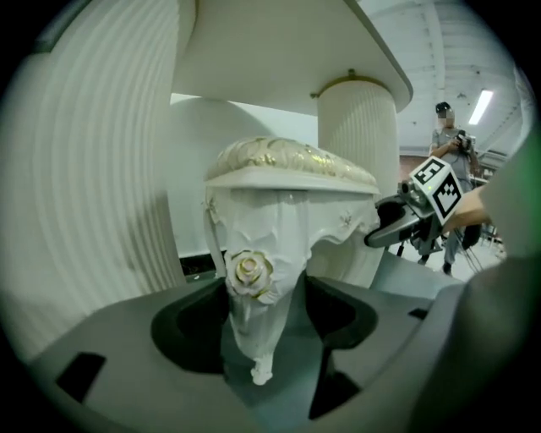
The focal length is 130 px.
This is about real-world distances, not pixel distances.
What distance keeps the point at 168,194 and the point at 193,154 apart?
17.8cm

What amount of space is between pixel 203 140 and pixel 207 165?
0.325 feet

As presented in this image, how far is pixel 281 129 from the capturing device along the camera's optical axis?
582mm

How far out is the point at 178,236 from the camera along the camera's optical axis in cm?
44.7

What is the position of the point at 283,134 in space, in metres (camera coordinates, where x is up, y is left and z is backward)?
(0.417, -0.071, -0.592)

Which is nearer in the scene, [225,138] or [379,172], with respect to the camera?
[379,172]

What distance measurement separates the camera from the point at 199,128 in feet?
1.307

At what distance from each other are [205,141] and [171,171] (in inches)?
6.84

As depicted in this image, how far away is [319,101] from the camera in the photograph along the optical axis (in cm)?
33.1

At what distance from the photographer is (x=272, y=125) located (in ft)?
1.808

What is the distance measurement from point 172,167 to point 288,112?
0.620 meters

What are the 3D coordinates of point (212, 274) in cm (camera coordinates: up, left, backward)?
(-25.3, 24.6, -49.4)

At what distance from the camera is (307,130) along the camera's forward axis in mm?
660

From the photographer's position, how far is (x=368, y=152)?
269 mm

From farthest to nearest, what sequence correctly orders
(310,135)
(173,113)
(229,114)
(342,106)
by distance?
(310,135)
(229,114)
(173,113)
(342,106)

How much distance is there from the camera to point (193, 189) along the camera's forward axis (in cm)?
44.7

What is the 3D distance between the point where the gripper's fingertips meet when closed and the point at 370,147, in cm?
38.1

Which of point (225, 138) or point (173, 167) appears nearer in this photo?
point (173, 167)

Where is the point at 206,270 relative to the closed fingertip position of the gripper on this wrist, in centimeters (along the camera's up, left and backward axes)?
(-18.5, 28.3, -38.9)

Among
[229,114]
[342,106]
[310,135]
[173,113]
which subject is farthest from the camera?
[310,135]

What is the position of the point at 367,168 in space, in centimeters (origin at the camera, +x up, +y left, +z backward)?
(12.6, -26.0, -28.0)

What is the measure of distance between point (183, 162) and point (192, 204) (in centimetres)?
16.3

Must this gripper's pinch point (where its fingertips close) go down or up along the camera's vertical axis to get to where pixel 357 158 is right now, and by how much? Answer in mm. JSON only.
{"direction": "up", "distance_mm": 207}

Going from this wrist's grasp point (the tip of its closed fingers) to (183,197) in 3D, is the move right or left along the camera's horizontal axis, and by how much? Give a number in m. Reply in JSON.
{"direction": "left", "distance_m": 0.338}

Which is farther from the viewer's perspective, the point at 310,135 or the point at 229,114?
the point at 310,135

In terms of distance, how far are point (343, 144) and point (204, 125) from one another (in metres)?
0.496

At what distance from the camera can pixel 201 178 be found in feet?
1.494
